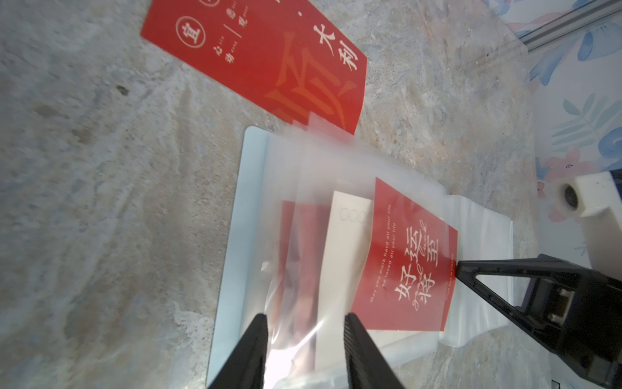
Estimate the camera's range to the spot at x=464, y=167. No need to be exact. Say it as you would aloud.
Answer:
Twenty-nine centimetres.
nearer the camera? the spot at x=474, y=38 or the spot at x=49, y=49
Answer:
The spot at x=49, y=49.
Camera distance of the spot at x=209, y=344? No need to be exact. Say it as you would aloud.
Answer:
Twelve centimetres.
How far away from the viewer does the spot at x=109, y=130 sit? No need to be exact. Say it as you would aloud.
Answer:
Ten centimetres.
